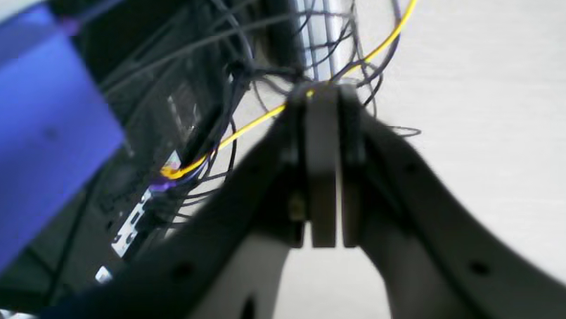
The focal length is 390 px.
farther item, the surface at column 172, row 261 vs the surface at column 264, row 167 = the surface at column 264, row 167
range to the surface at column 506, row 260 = 58 mm
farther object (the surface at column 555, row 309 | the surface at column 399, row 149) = the surface at column 399, row 149
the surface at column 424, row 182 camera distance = 77 mm
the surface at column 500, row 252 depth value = 59 mm
